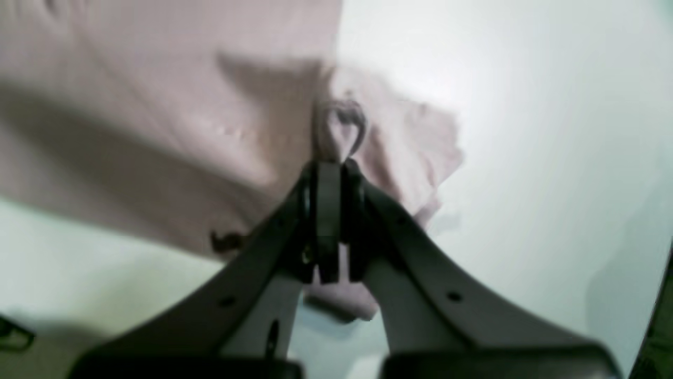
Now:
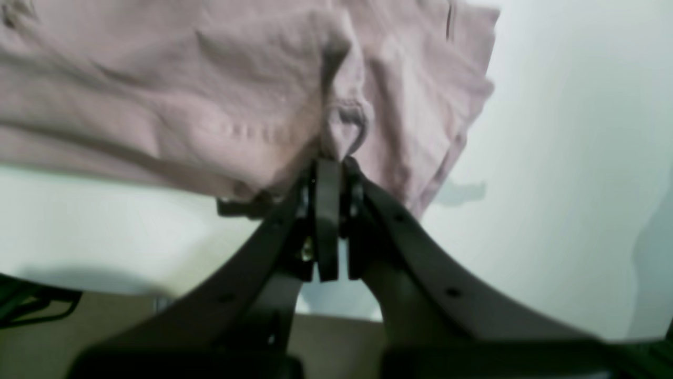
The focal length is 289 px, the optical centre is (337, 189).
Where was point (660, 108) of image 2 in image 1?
[593, 234]
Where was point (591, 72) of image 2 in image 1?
[535, 201]
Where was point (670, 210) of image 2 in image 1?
[605, 324]
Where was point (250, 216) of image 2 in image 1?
hidden
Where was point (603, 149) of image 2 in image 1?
[546, 265]
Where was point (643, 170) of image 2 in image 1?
[581, 287]
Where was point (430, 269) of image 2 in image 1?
on the gripper
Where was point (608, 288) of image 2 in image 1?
out of view
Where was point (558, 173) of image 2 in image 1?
[507, 282]
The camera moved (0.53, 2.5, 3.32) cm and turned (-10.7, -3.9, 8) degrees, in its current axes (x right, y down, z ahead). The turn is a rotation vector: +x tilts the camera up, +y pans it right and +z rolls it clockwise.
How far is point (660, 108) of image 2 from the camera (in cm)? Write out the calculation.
Match in image 1: (593, 234)
Lens distortion: too large to triangulate
Estimated depth ~ 24.4 cm
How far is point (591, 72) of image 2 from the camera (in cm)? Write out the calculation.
Match in image 1: (535, 201)
Lens distortion: small
Corrected for the turn = (535, 201) rotated by (10.7, 3.9, -8) degrees = (565, 115)
Parallax in y = 115 - 72 = 43 px
Pixels from centre = 115 - 189 = -74 px
Depth = (focal length * move down - pixels from centre * move ahead) / parallax = (289 * 2.5 - (-74) * 3.32) / 43 = (722.5 - (-245.68)) / 43 = 968.18 / 43 = 22.5 cm
